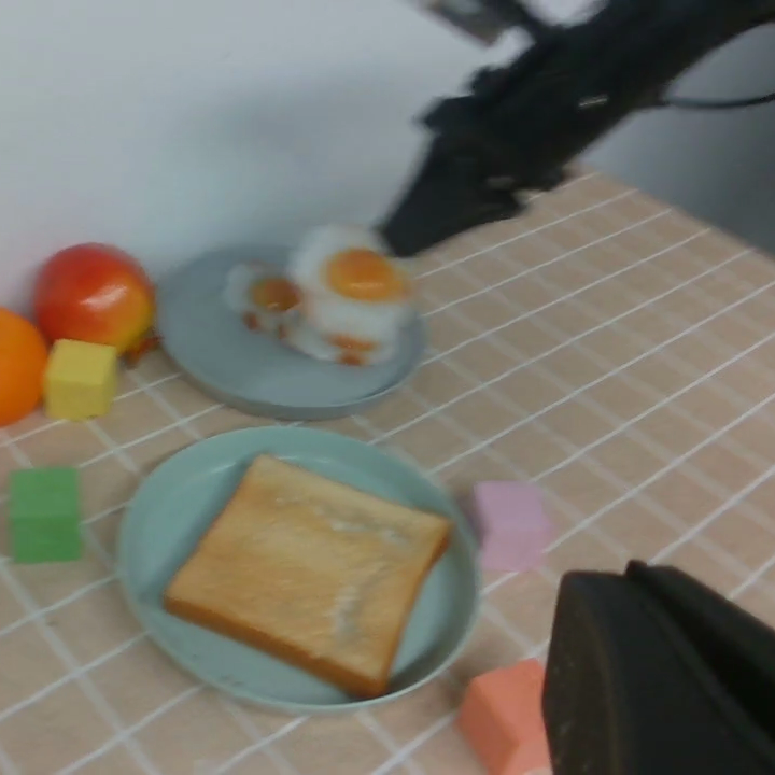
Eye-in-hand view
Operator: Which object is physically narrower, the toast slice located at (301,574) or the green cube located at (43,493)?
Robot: The green cube.
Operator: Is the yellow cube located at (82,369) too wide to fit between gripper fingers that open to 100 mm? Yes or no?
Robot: No.
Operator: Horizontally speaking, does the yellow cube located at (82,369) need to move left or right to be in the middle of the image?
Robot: Right.
